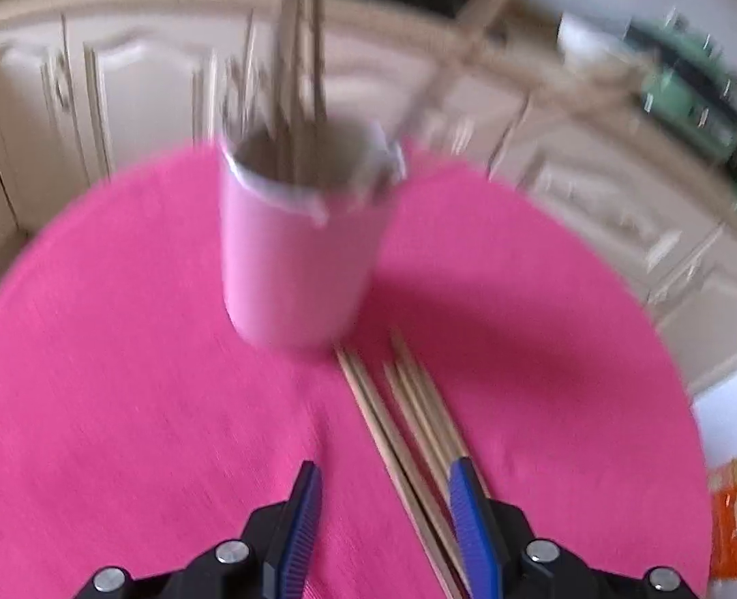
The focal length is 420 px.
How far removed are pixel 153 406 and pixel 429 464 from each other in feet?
0.491

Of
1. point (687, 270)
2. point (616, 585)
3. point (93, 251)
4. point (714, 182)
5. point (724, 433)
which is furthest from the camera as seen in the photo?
point (724, 433)

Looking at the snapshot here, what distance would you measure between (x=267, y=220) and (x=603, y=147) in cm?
56.2

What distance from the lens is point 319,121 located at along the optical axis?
0.192 m

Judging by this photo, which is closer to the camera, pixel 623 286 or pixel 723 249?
pixel 623 286

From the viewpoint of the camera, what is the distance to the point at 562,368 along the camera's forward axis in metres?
0.277

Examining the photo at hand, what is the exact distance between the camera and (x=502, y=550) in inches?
2.77

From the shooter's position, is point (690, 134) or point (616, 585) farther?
point (690, 134)

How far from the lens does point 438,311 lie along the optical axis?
278 millimetres

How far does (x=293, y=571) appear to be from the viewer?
0.248 feet

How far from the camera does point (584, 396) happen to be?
266 millimetres

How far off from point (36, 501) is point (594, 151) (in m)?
0.709

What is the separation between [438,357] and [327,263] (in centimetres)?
10.8

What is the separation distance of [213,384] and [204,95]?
0.595 m

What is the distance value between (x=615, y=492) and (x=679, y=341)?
2.438ft

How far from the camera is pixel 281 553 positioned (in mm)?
75

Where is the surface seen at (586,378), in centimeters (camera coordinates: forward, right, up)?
(27.7, 16.2, -5.4)

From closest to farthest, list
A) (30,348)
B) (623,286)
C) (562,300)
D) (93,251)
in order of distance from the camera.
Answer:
(30,348) → (93,251) → (562,300) → (623,286)

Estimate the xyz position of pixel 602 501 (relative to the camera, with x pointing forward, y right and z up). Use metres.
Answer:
(0.217, 0.152, -0.125)

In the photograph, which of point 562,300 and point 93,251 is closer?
point 93,251

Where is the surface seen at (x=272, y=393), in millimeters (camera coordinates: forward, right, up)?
(214, -51, -49)

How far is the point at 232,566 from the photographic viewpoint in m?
0.069

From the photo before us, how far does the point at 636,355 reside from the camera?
0.310 meters
